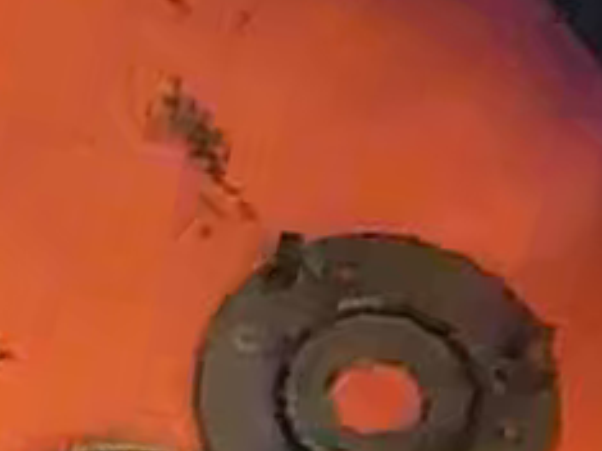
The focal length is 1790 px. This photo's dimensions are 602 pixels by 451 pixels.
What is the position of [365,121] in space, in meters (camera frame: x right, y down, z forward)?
(0.021, -0.034, 0.593)

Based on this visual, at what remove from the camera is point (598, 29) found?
1.558 feet

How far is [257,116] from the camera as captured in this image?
1.963 ft

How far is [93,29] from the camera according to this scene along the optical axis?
622 mm

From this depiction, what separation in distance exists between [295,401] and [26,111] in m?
0.14

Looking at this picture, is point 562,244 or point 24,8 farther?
point 24,8

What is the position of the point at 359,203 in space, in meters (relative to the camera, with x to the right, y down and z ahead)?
(0.019, -0.007, 0.579)

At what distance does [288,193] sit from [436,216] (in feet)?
0.16

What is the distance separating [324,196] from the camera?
58.3 centimetres

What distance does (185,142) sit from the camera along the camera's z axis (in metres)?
0.60

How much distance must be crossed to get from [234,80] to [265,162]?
0.03 meters

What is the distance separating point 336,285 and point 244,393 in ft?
0.15

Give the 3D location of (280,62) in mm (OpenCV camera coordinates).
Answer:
(-7, -55, 607)

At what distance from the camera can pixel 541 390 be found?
550 mm

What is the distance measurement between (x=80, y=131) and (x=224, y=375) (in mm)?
103

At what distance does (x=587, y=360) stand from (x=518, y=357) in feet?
0.07

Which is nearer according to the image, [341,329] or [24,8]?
[341,329]

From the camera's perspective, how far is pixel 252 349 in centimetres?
56.1

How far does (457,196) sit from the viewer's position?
22.68 inches

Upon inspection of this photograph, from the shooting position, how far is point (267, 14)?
61.6 centimetres
